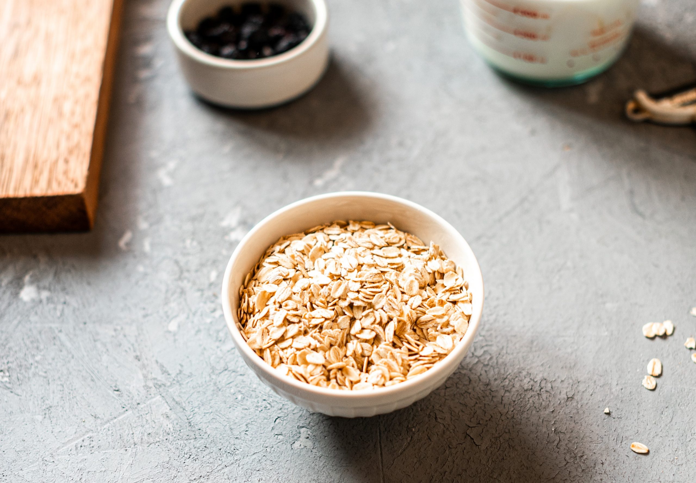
Measure how far the bowl rim near (352, 394) and the bowl of rolled oats near (353, 302) are from each other. Give it in millimeters.
roughly 50 mm
Check the photo: how much farther is the spot at (690, 46) than the bowl rim near (352, 394), in millimeters?
232 mm, approximately.
How far is the bowl of rolled oats near (353, 302) from me, looking through this camera, in millimeters?
The camera is 421 mm from the bowl of rolled oats near (353, 302).
If I'm looking through this camera, how far away is the spot at (126, 354), in millimeters?
I'd estimate 473 mm.
Compute the depth of the spot at (238, 214) in camera coordinates. Give it in millimeters.
Approximately 532 mm.
Give me the range from the camera to the spot at (342, 367). Give it in millimeters.
Roughly 406 mm from the viewpoint.
